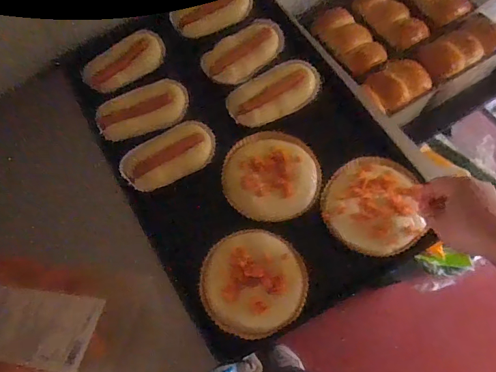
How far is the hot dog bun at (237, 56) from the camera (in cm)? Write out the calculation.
Edges: (210, 78), (278, 26)
Real span ≈ 15.1 cm
Span in the image = √((278 − 210)² + (78 − 26)²) = 86 px
Focal length ≈ 390 px
Depth = focal length × real span ÷ span in the image = 390 × 15.1 ÷ 86 = 68.5 cm
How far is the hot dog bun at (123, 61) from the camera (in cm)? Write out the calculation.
Edges: (85, 83), (163, 41)
Real span ≈ 16.0 cm
Span in the image = √((163 − 85)² + (83 − 41)²) = 89 px
Depth = focal length × real span ÷ span in the image = 390 × 16.0 ÷ 89 = 70.1 cm
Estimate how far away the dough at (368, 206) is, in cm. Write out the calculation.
Edges: (320, 206), (419, 207)
Real span ≈ 14.7 cm
Span in the image = √((419 − 320)² + (207 − 206)²) = 99 px
Depth = focal length × real span ÷ span in the image = 390 × 14.7 ÷ 99 = 57.9 cm
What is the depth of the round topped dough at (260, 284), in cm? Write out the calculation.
Edges: (253, 229), (253, 340)
Real span ≈ 15.9 cm
Span in the image = 340 − 229 = 111 px
Depth = focal length × real span ÷ span in the image = 390 × 15.9 ÷ 111 = 55.9 cm
